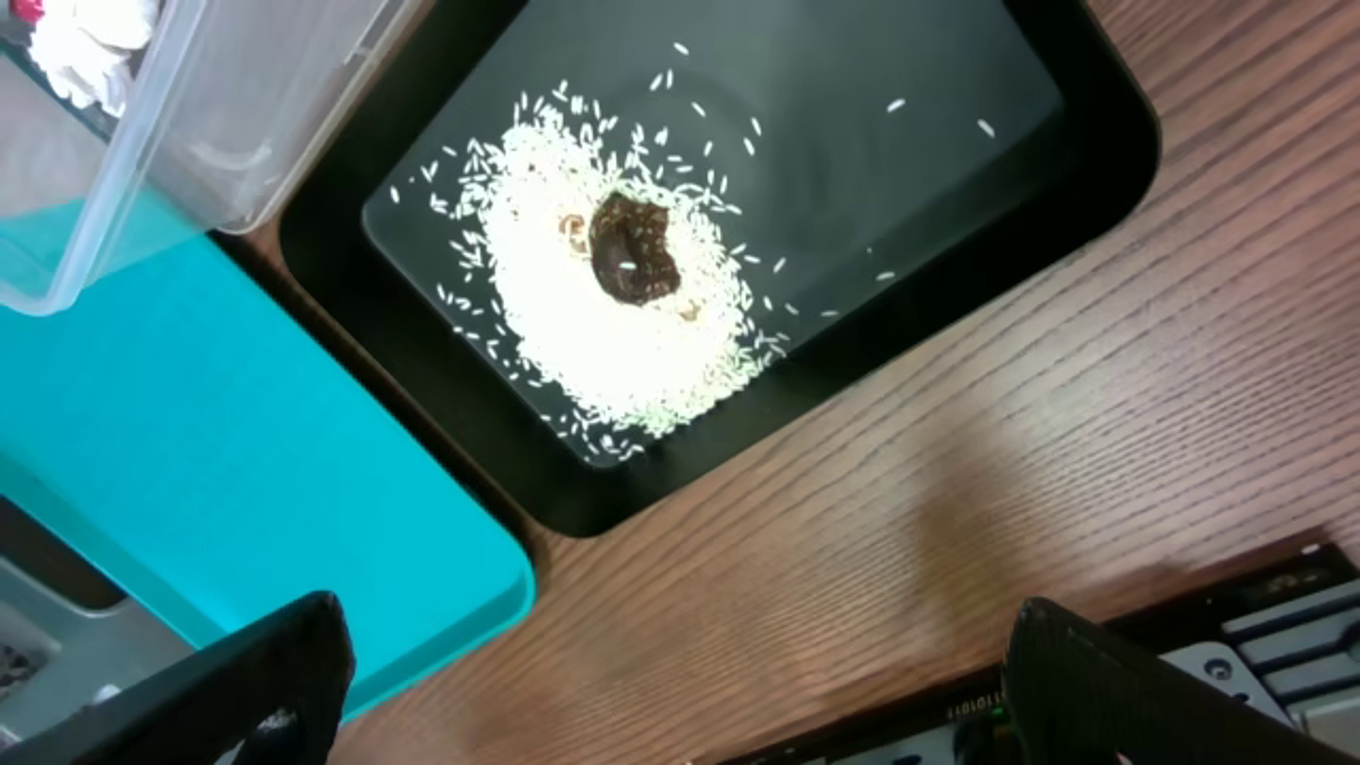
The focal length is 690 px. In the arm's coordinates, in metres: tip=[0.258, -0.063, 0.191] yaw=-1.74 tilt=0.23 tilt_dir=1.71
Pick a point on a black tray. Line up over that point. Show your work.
Black tray: pixel (1008, 215)
Going straight down, the gripper lands at: (790, 231)
Error right in the image ≈ 0.075 m
Error up in the image ≈ 0.012 m
Image right, in the arm's axes = (cos(yaw), sin(yaw)) = (cos(-1.74), sin(-1.74)) = (-0.168, -0.986)
Image up, in the arm's axes = (-sin(yaw), cos(yaw)) = (0.986, -0.168)
Move = error right · image right + error up · image up = 0.075 · (-0.168, -0.986) + 0.012 · (0.986, -0.168) = (-0.001, -0.076) m
New position = tip + move = (0.258, -0.063) + (-0.001, -0.076) = (0.257, -0.139) m
Length of the move = √((-0.001)² + (-0.076)²) = 0.076 m
Lined up before moving (within 0.02 m)? 0.076 ≥ 0.02, so no
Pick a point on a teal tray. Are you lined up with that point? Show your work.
Teal tray: pixel (209, 460)
Going straight down, the gripper lands at: (790, 231)
Error right in the image ≈ -0.332 m
Error up in the image ≈ -0.162 m
Image right, in the arm's axes = (cos(yaw), sin(yaw)) = (cos(-1.74), sin(-1.74)) = (-0.168, -0.986)
Image up, in the arm's axes = (-sin(yaw), cos(yaw)) = (0.986, -0.168)
Move = error right · image right + error up · image up = -0.332 · (-0.168, -0.986) + (-0.162) · (0.986, -0.168) = (-0.104, 0.355) m
New position = tip + move = (0.258, -0.063) + (-0.104, 0.355) = (0.154, 0.292) m
Length of the move = √((-0.104)² + 0.355²) = 0.370 m
Lined up (within 0.02 m)? 0.370 ≥ 0.02, so no
